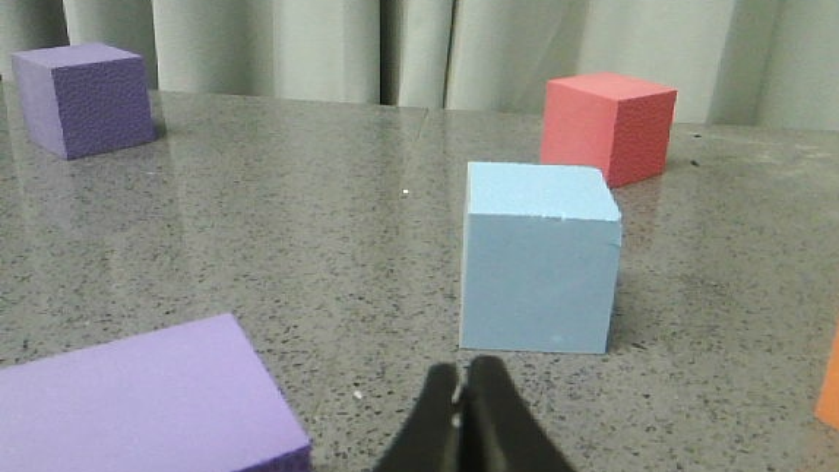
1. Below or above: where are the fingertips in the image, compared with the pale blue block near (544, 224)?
Below.
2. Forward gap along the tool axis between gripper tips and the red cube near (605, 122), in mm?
Approx. 347mm.
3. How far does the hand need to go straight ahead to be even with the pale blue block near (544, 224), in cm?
Approx. 15.5cm.
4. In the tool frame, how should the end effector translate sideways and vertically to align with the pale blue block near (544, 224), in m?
Right 0.026m, then down 0.026m.
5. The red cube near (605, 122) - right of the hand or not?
Yes.
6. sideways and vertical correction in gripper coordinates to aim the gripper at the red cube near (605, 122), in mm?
Right 84mm, then down 31mm.
